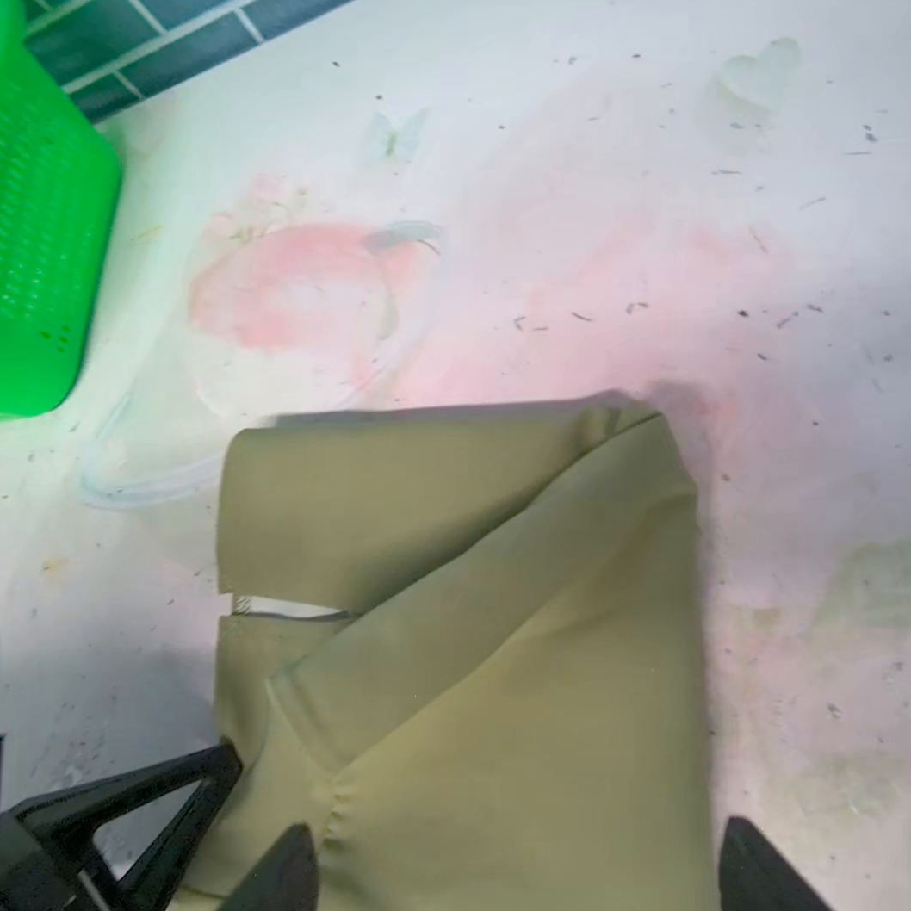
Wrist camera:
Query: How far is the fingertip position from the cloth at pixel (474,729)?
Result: 5.7 inches
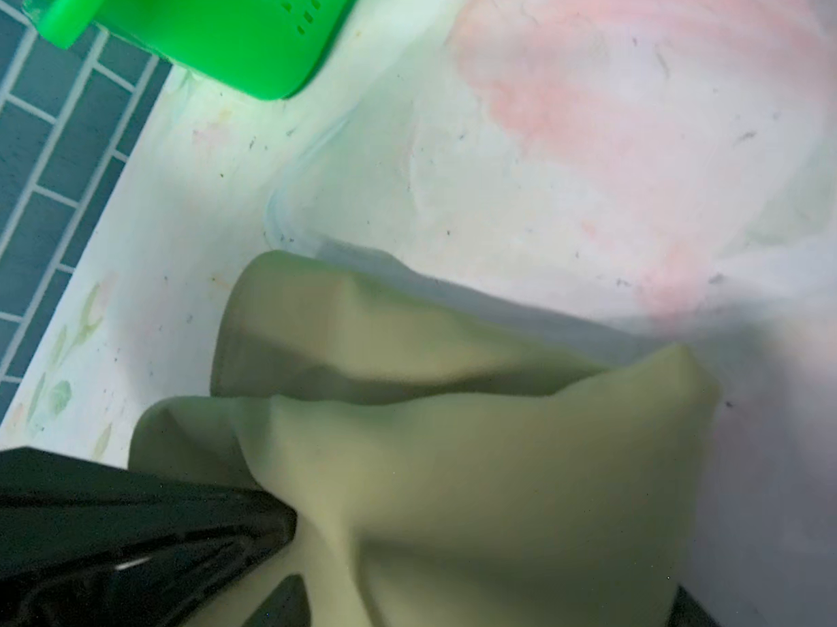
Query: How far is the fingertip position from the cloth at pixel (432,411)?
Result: 1.5 inches
